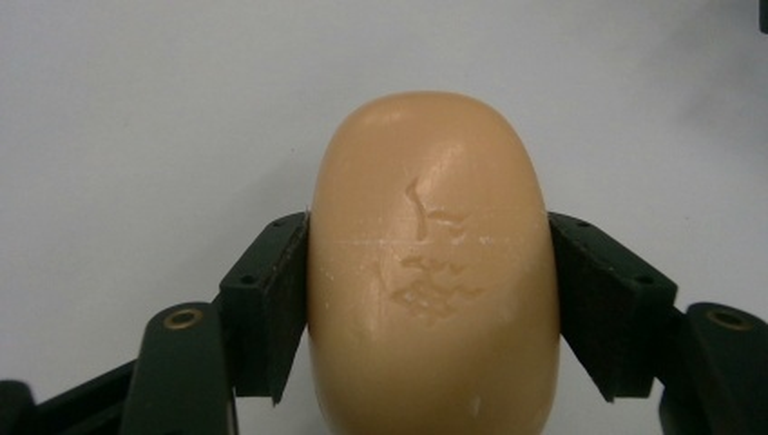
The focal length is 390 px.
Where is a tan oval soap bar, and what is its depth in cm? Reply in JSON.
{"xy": [435, 327], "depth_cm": 7.3}
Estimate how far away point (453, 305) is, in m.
0.074
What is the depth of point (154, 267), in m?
0.154
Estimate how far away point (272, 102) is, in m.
0.188
